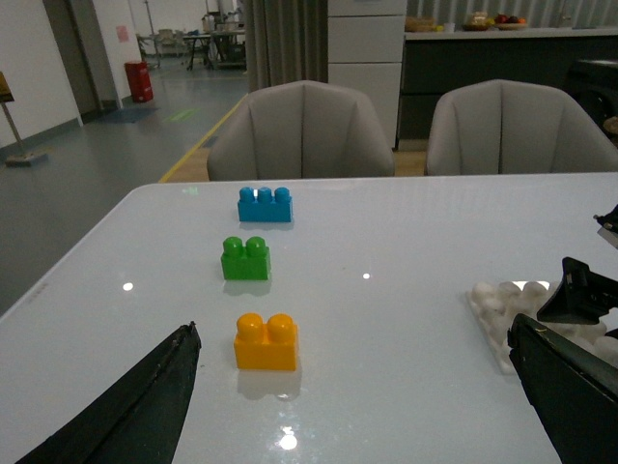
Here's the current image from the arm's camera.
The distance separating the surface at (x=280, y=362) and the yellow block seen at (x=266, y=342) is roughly twenty-nine millimetres.
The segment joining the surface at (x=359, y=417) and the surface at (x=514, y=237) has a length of four hundred forty-three millimetres.
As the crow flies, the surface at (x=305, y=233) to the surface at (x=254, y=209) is one hundred four millimetres.
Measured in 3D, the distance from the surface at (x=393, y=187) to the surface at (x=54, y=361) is six hundred eighty-three millimetres.
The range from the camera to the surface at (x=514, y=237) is six hundred forty-four millimetres.
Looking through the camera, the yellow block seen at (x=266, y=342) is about three hundred ninety-three millimetres away.
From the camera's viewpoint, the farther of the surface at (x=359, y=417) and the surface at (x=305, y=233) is the surface at (x=305, y=233).
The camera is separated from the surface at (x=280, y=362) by four hundred three millimetres.
